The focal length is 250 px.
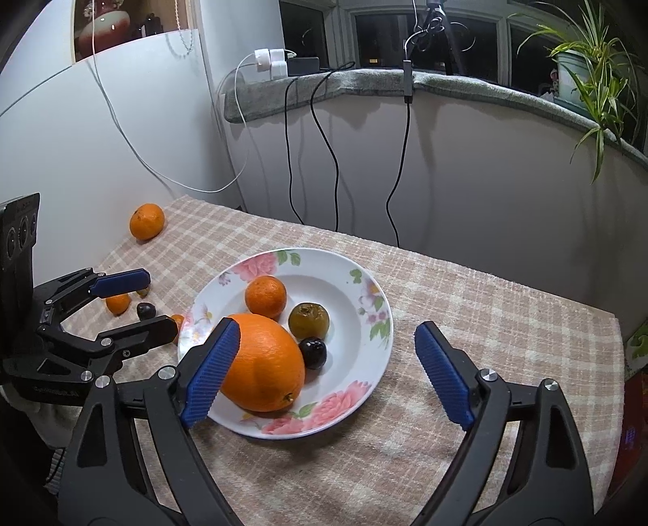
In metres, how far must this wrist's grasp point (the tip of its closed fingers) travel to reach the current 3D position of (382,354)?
0.055

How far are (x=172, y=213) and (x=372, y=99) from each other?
0.418 m

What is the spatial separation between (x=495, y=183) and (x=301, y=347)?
36.1cm

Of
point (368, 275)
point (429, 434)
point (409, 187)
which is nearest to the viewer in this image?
point (429, 434)

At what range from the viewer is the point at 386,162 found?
39.3cm

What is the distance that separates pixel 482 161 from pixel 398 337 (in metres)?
0.294

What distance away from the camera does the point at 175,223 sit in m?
0.392

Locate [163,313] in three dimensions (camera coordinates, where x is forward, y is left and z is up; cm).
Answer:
(24.0, 18.9, -6.8)

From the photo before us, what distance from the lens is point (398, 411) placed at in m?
0.149

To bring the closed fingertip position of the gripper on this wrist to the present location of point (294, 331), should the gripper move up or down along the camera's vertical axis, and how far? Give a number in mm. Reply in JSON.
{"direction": "down", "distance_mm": 24}

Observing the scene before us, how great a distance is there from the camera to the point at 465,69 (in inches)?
10.88

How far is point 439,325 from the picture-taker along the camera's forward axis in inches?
7.83

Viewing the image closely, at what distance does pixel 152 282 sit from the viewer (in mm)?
280

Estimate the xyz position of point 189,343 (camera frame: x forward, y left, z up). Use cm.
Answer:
(17.8, 11.5, -7.4)

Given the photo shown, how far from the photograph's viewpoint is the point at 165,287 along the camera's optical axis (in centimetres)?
27.1

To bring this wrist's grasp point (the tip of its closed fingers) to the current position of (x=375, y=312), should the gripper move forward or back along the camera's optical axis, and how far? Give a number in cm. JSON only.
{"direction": "forward", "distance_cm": 5.7}

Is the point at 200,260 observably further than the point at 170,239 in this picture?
No

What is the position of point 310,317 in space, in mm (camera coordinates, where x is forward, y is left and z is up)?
(185, 12, -47)

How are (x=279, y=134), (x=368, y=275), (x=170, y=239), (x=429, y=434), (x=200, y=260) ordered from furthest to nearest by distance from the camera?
(x=279, y=134) > (x=170, y=239) > (x=200, y=260) > (x=368, y=275) > (x=429, y=434)

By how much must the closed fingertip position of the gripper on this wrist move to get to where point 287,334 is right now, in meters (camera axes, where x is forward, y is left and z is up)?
(0.024, 0.026, -0.014)

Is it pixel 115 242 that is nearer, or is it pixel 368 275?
pixel 368 275

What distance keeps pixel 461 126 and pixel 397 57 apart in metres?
0.883

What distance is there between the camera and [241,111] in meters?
0.439

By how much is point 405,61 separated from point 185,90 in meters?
0.452

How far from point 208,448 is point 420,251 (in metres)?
0.466

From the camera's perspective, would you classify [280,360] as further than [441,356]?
Yes

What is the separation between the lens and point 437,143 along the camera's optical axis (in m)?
0.327
